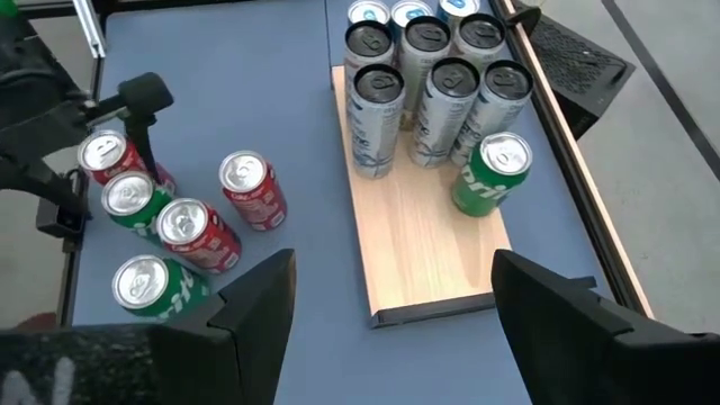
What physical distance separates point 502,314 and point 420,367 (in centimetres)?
39.7

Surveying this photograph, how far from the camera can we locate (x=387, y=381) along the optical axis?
1.460 feet

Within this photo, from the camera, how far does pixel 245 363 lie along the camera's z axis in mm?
71

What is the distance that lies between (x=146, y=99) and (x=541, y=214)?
518 mm

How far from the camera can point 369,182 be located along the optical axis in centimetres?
50.7

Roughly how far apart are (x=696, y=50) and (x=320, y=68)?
7.159 feet

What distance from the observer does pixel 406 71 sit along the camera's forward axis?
0.433m

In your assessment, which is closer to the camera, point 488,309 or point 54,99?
point 54,99

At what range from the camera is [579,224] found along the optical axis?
0.532 meters

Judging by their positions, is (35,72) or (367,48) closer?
(35,72)

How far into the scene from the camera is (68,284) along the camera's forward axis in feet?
1.553

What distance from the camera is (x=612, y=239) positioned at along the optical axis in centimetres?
50.1

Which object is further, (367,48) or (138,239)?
(138,239)

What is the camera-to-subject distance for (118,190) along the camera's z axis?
0.406 metres

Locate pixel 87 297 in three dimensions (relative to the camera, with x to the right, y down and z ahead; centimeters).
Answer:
(-36.0, 12.0, 47.0)

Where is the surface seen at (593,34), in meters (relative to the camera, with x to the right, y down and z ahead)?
(1.171, -0.872, 1.850)

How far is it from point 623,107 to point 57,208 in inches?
80.04
